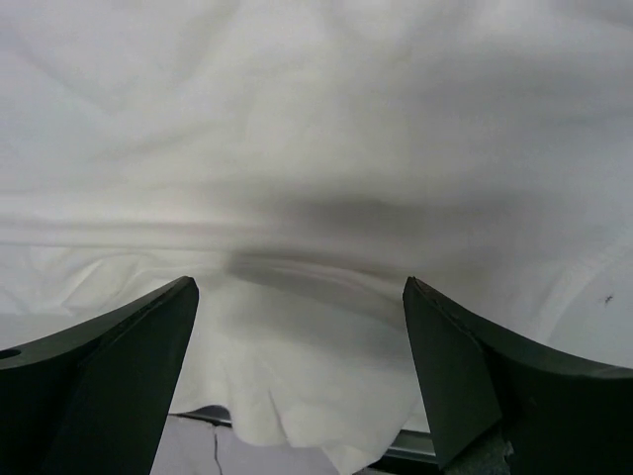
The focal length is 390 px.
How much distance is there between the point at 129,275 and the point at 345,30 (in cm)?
17.1

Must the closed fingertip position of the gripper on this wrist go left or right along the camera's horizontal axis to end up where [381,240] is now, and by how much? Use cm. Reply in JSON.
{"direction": "right", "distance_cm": 3.5}

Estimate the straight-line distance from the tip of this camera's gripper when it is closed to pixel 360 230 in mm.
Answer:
41

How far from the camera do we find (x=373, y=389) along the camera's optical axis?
0.729 ft

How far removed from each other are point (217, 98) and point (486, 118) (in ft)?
0.341

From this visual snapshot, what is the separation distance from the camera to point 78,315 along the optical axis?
248 mm

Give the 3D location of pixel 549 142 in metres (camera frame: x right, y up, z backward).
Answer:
(0.084, 0.037, -0.139)

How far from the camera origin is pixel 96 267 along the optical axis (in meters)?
0.221

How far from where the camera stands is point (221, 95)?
0.155 m

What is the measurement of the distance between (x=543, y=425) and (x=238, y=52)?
0.483 feet

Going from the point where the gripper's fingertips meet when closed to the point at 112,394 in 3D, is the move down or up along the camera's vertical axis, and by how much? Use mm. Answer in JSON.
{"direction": "down", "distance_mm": 18}

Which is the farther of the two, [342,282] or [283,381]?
[283,381]

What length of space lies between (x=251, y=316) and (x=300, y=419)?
86 millimetres

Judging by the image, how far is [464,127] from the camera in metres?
0.142

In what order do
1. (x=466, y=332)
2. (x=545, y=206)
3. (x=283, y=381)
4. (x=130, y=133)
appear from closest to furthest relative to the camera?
(x=466, y=332), (x=545, y=206), (x=130, y=133), (x=283, y=381)

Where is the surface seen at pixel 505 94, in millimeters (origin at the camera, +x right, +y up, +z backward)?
(66, 52, -134)

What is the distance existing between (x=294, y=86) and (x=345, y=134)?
0.087 ft

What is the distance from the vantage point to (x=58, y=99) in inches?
6.73

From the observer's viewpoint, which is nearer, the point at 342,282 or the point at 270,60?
the point at 270,60

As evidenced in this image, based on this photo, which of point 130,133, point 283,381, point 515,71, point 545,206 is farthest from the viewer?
point 283,381

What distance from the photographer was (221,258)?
0.648 feet

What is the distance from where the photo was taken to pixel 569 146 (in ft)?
0.452

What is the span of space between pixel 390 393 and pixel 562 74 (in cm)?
17.5

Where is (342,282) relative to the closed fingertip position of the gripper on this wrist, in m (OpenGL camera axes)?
(0.019, -0.002, -0.040)

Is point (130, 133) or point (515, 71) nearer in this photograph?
point (515, 71)

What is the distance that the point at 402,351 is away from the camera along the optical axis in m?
0.204

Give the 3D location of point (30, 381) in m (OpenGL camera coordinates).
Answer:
(-0.047, -0.023, -0.063)
